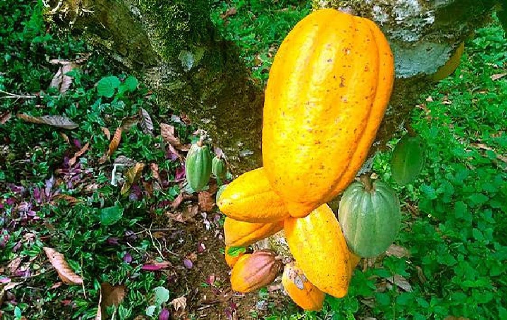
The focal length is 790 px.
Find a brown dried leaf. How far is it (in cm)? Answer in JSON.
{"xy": [50, 121], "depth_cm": 236.8}
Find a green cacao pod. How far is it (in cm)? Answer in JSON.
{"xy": [369, 216], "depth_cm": 101.1}
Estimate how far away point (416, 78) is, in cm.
105.4
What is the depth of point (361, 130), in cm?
83.2
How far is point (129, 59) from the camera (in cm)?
111.7
